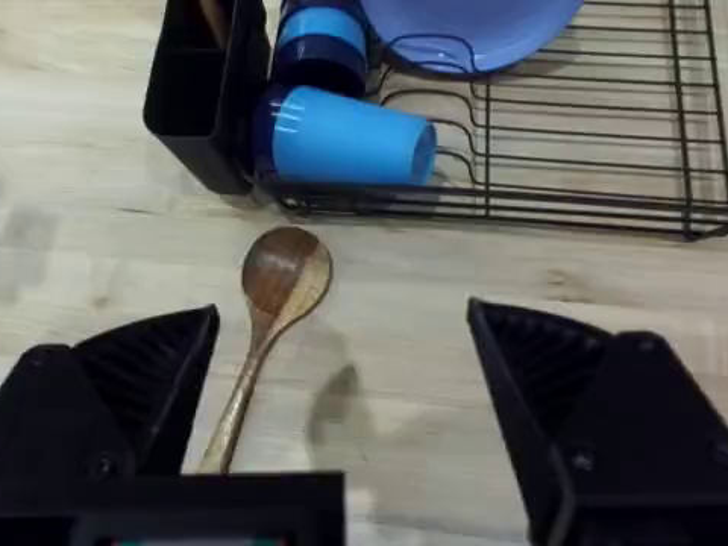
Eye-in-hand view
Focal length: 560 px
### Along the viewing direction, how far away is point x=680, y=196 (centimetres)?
approx. 47.0 cm

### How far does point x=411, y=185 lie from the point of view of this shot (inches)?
approx. 14.9 in

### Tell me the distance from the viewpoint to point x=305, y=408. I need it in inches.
approx. 16.9 in

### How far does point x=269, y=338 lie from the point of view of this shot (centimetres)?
approx. 43.8 cm

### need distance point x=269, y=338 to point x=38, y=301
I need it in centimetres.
approx. 20.3 cm

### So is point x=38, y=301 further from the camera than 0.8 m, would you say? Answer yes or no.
no

